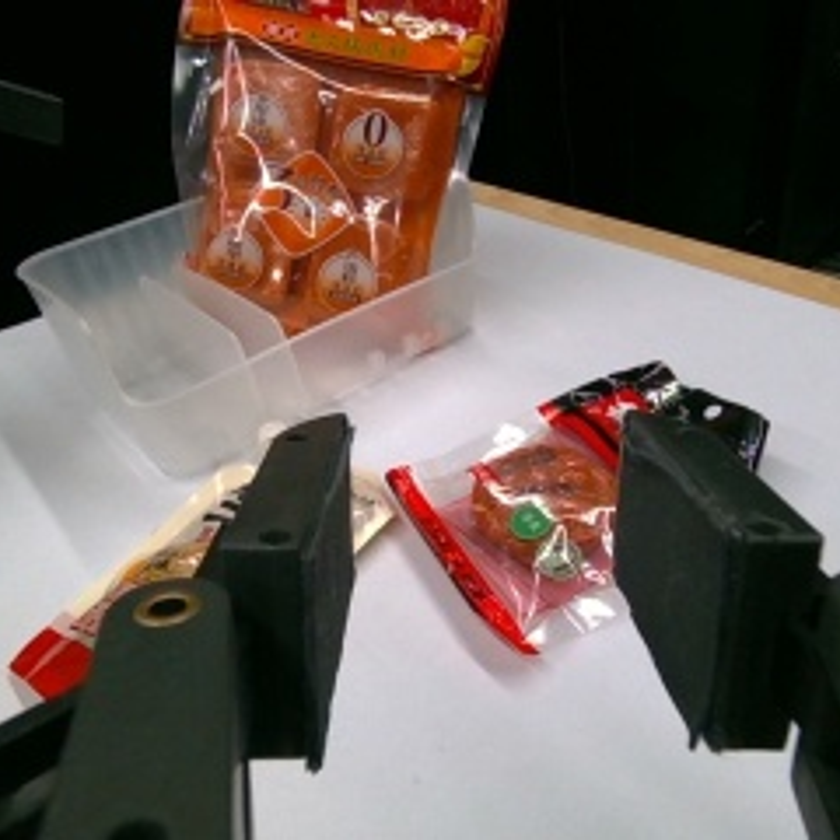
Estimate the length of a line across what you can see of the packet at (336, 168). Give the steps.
Actual size ≈ 17.4 cm
Opposite edges: (176, 168), (467, 168)
Size in pixels = 467 - 176 = 291 px
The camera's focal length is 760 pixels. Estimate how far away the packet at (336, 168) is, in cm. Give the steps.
Distance = focal length · actual size / size in pixels = 760 · 17.4 / 291 = 45.4 cm
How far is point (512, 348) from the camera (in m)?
0.455
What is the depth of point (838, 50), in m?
1.411
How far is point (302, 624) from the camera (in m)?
0.071
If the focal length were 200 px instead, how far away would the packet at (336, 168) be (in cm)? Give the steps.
Distance = focal length · actual size / size in pixels = 200 · 17.4 / 291 = 12.0 cm
